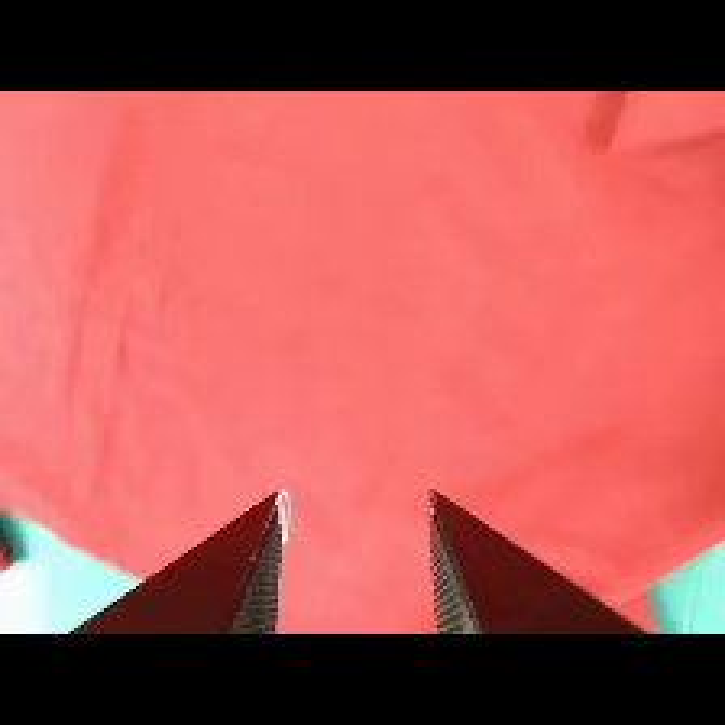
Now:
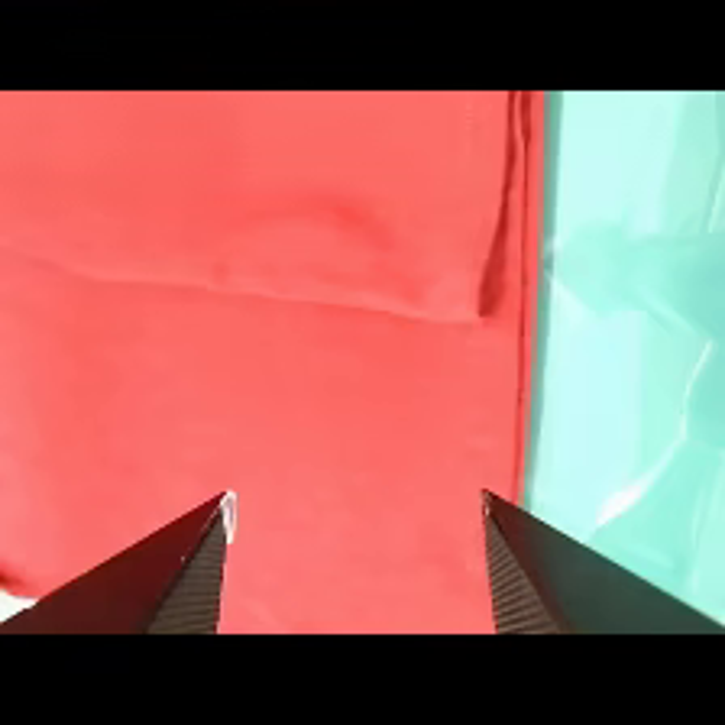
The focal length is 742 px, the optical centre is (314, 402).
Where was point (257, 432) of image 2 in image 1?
[365, 466]
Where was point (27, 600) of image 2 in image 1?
[53, 594]
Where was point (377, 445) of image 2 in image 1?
[500, 503]
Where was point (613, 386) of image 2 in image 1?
out of view
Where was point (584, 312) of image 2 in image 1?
out of view
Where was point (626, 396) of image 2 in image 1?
out of view
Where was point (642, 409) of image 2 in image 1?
out of view
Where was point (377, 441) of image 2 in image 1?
[500, 500]
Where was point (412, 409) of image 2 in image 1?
[550, 474]
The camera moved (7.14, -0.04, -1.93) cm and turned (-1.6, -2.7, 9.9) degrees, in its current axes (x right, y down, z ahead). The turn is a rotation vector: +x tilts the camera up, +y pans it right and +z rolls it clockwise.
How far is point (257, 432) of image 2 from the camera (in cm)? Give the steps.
Match in image 1: (365, 466)
Lens distortion: small
Corrected for the turn = (365, 466) rotated by (1.6, 2.7, -9.9) degrees = (408, 433)
Disparity in x = 408 - 257 = 151 px
Pixels from centre = 408 - 314 = 94 px
Depth = (focal length · move right - pixels from centre · move ahead) / disparity = (742 · 7.14 - 94 · (-1.93)) / 151 = (5297.88 - (-181.42)) / 151 = 5479.3 / 151 = 36.3 cm
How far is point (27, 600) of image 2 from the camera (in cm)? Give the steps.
Match in image 1: (53, 594)
Lens distortion: small
Corrected for the turn = (53, 594) rotated by (1.6, 2.7, -9.9) degrees = (127, 608)
Disparity in x = 127 - 27 = 100 px
Pixels from centre = 127 - 314 = -187 px
Depth = (focal length · move right - pixels from centre · move ahead) / disparity = (742 · 7.14 - (-187) · (-1.93)) / 100 = (5297.88 - 360.91) / 100 = 4936.97 / 100 = 49.4 cm
